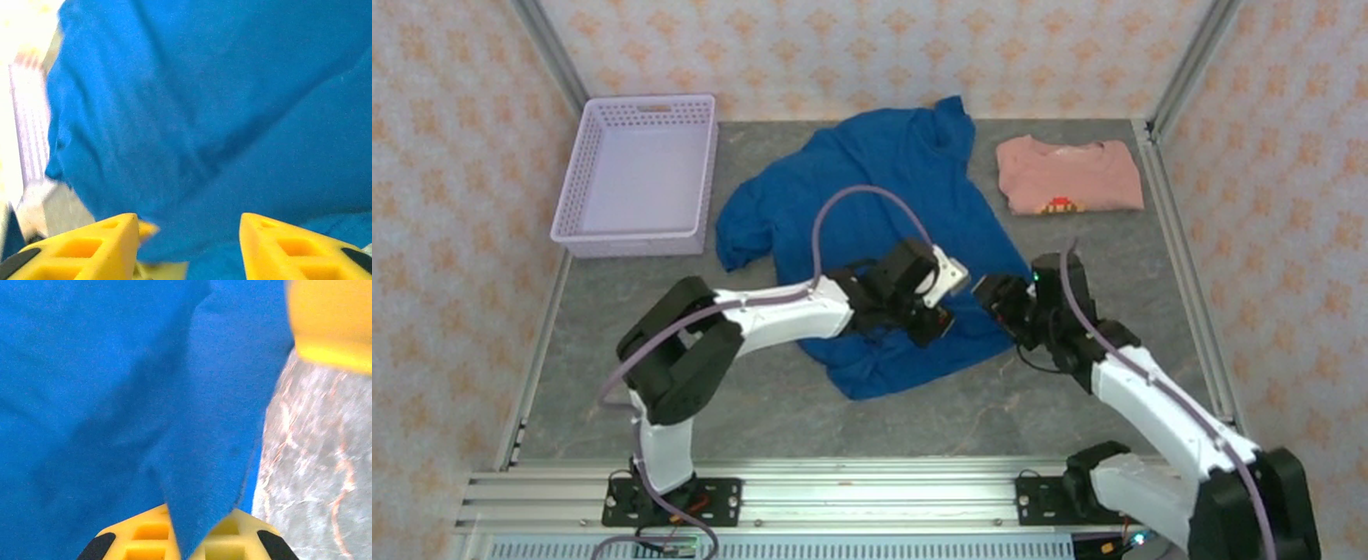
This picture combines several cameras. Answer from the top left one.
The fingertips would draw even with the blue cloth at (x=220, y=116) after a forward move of 0.117 m.
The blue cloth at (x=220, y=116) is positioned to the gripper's right.
